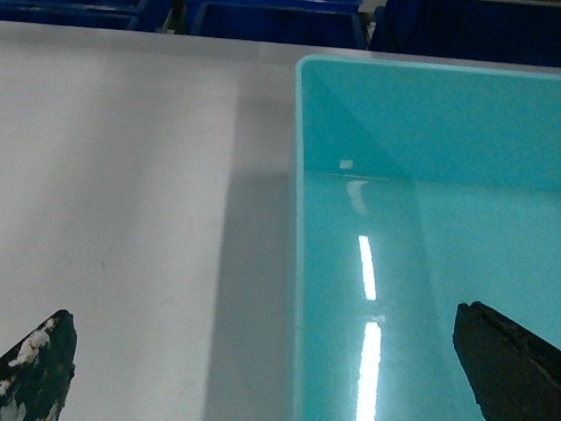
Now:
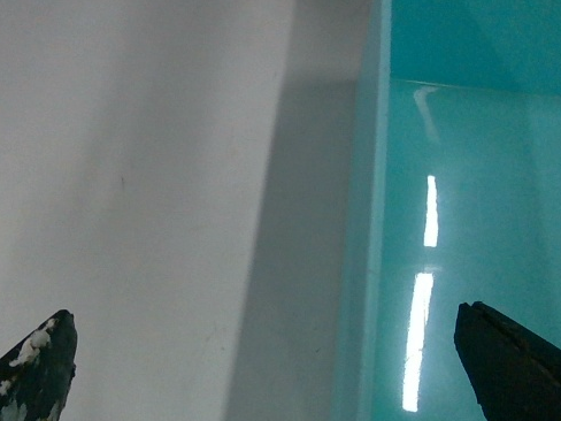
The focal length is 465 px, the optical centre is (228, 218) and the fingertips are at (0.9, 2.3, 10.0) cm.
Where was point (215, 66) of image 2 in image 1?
[173, 164]
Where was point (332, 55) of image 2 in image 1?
[268, 154]
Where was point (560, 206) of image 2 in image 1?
[443, 268]
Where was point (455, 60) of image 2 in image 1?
[358, 158]
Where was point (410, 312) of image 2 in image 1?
[360, 355]
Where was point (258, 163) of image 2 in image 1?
[214, 245]
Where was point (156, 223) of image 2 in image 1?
[133, 297]
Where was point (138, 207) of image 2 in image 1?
[117, 285]
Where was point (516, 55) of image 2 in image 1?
[400, 155]
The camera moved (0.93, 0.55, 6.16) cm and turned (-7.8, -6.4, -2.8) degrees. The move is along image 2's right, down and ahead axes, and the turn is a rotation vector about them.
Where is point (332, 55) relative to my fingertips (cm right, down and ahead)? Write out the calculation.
Match in image 1: (268, 154)
Lens distortion: small
Without the rotation = (268, 154) rotated by (7.8, 6.4, 2.8) degrees = (328, 90)
Parallax in y = 90 − 55 = 35 px
Pixels from centre = 90 − 218 = -128 px
Depth = (focal length × move down − pixels from centre × move ahead) / parallax = (465 × 0.55 − (-128) × 6.16) / 35 = (255.75 − (-788.48)) / 35 = 1044.23 / 35 = 29.8 cm
Right of the camera = (x − centre x) × depth / focal length = (332 − 228) × 29.8 / 465 = 6.7 cm
Down from the camera = (y − centre y) × depth / focal length = (55 − 218) × 29.8 / 465 = -10.4 cm
From the fingertips = (right, down, depth) − fingertips = (6.7, -10.4, 29.8) − (0.9, 2.3, 10.0) = (5.8, -12.7, 19.8) cm
Would closing now pinch that exact spot? no
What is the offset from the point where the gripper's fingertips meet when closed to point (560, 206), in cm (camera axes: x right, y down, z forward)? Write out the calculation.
Match in image 1: (443, 268)
Lens distortion: small
Without the rotation = (443, 268) rotated by (7.8, 6.4, 2.8) degrees = (507, 218)
Parallax in x = 507 − 560 = -53 px
Pixels from centre = 507 − 228 = 279 px
Depth = (focal length × move right − pixels from centre × move ahead) / parallax = (465 × 0.93 − 279 × 6.16) / (-53) = (432.45 − 1718.64) / (-53) = -1286.19 / (-53) = 24.3 cm
Right of the camera ≈ 17.6 cm
Down from the camera ≈ -0.6 cm
From the fingertips = (right, down, depth) − fingertips = (17.6, -0.6, 24.3) − (0.9, 2.3, 10.0) = (16.7, -2.9, 14.3) cm
Would closing now pinch that exact spot? no
